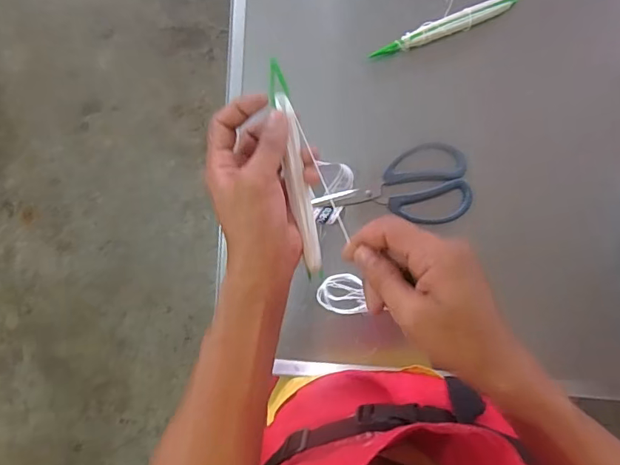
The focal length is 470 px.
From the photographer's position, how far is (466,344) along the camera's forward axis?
0.990ft

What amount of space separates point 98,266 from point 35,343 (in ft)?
1.043

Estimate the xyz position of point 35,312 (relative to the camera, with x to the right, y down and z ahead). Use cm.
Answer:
(-81.1, 23.7, 139.9)

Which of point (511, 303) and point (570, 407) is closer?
point (570, 407)

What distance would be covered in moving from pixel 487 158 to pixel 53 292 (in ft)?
4.112

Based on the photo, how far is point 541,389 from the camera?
0.997ft

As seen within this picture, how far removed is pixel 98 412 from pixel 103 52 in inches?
42.74

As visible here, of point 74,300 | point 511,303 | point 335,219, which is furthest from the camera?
point 74,300

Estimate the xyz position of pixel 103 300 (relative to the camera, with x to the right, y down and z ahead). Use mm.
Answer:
(-603, 200, 1385)

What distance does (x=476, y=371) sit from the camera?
30.2 cm

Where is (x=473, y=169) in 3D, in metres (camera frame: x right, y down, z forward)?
(0.262, -0.100, 0.756)

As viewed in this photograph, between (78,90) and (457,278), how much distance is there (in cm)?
145.6

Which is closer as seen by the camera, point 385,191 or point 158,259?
point 385,191

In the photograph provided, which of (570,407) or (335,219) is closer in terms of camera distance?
(570,407)

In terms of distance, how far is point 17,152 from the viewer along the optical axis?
141.9 centimetres

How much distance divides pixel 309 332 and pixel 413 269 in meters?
0.603

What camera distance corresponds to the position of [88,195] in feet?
4.817

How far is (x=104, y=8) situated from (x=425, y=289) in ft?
5.113

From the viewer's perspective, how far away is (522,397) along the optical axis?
30.0 centimetres

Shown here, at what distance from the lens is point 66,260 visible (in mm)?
1367

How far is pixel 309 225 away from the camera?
0.379m

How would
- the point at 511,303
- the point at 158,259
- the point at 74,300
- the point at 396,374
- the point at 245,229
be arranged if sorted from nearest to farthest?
the point at 245,229 < the point at 396,374 < the point at 511,303 < the point at 74,300 < the point at 158,259

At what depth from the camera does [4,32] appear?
1.450 m
